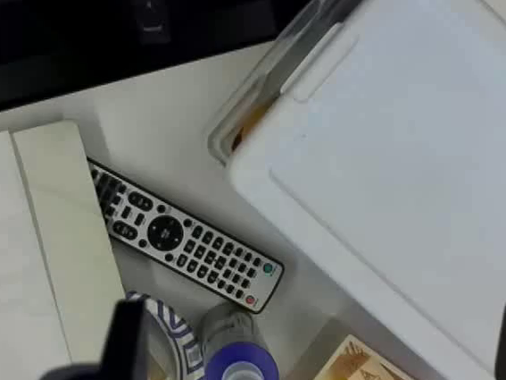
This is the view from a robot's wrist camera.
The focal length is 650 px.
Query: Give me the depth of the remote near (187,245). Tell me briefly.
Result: From where the picture was taken, the remote near (187,245) is about 55.7 cm away.
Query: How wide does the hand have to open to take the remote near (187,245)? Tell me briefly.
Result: Width-wise, the remote near (187,245) comes in at 4.9 cm.
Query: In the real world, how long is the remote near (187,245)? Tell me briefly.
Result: The real-world length of the remote near (187,245) comes to approximately 17.0 cm.
